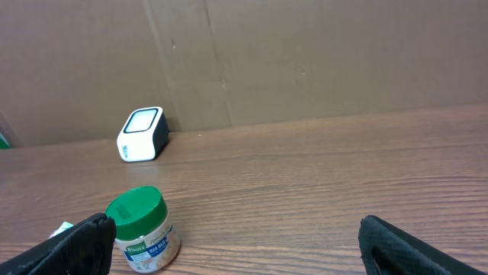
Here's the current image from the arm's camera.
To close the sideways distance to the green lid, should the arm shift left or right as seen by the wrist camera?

left

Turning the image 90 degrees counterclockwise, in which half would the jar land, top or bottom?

bottom

